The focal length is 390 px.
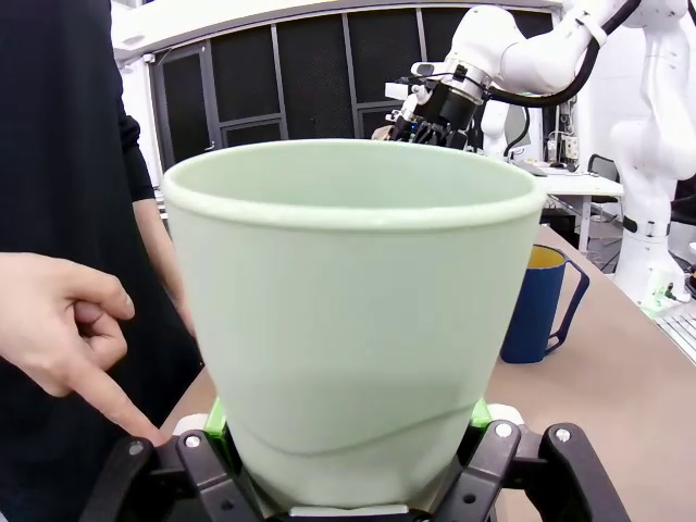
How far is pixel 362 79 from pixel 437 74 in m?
4.07

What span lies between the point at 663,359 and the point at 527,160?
2.78 m

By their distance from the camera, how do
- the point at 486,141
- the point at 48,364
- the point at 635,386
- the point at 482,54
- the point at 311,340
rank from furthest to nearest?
the point at 486,141 → the point at 482,54 → the point at 635,386 → the point at 48,364 → the point at 311,340

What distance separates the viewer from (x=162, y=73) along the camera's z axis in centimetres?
431.8

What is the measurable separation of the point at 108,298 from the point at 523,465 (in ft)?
0.79

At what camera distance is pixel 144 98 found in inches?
162.72

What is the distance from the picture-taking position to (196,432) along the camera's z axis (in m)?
0.10

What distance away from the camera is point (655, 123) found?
22.05 inches

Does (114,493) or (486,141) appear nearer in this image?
(114,493)

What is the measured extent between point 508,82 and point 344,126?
13.490ft

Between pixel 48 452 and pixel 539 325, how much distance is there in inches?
19.91

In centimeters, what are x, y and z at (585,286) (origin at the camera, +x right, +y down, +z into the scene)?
(25.4, 2.0, 36.7)

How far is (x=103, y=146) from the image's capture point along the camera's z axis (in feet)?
1.23

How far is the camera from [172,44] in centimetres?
393.0

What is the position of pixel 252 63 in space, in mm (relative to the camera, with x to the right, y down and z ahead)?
(-1144, -2467, 4229)

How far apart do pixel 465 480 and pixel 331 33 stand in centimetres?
482.6

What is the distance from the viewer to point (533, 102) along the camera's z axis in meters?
0.53

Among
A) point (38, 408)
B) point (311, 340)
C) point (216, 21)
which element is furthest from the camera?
point (216, 21)

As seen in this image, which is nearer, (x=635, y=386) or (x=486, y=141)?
(x=635, y=386)

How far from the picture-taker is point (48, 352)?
0.17 meters

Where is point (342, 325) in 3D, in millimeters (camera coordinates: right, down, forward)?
(-1, 9, 60)

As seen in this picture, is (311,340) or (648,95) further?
(648,95)

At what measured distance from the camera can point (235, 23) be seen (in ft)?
12.58
